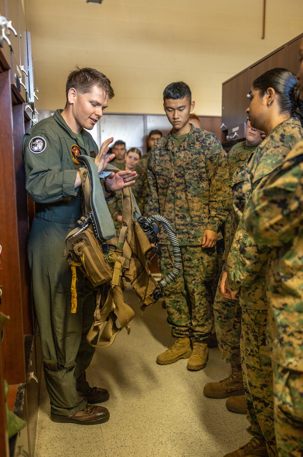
The estimated depth of the brown leather boot at (x=84, y=416) from the camera is 255 centimetres.
The camouflage trousers at (x=190, y=291) and the spot at pixel (x=258, y=353) sit about 111 centimetres from each other.
The z-distance from the camera to the coiled black oxygen hose at (x=174, y=249) is 246 centimetres.
In this image, the spot at pixel (x=187, y=340) is behind the tan combat boot at (x=225, y=387) by roughly 48 centimetres.
The image puts the camouflage trousers at (x=190, y=291) at a depth of 319 centimetres.
From the viewpoint of this photo, the spot at pixel (x=97, y=82) is 250 centimetres away.
Of the spot at pixel (x=258, y=353) and the spot at pixel (x=178, y=198), the camera is closer to the spot at pixel (x=258, y=353).
